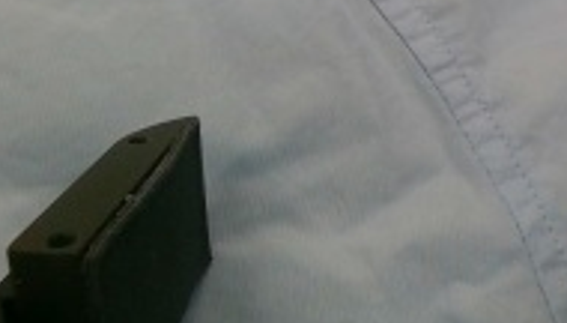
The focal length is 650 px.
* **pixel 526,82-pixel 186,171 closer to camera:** pixel 186,171
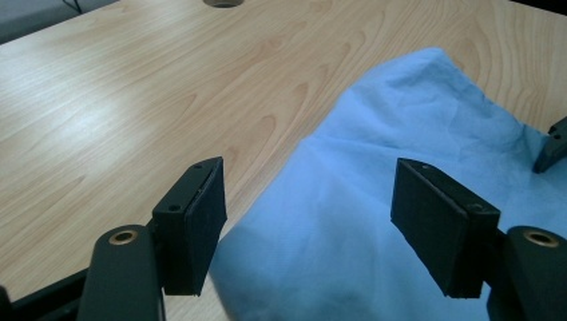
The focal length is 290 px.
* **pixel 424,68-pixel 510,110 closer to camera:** pixel 424,68
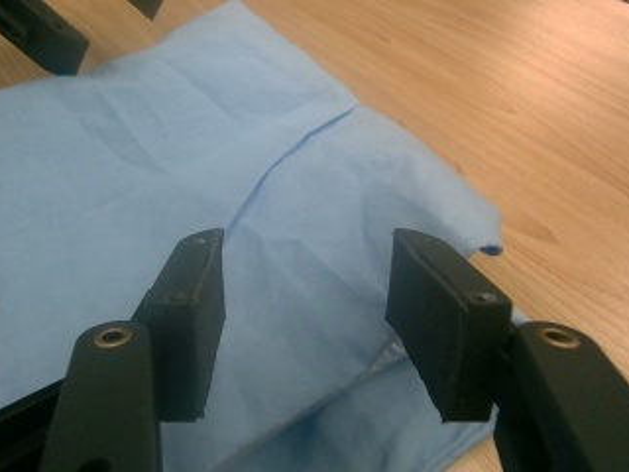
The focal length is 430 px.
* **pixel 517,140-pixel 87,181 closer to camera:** pixel 87,181
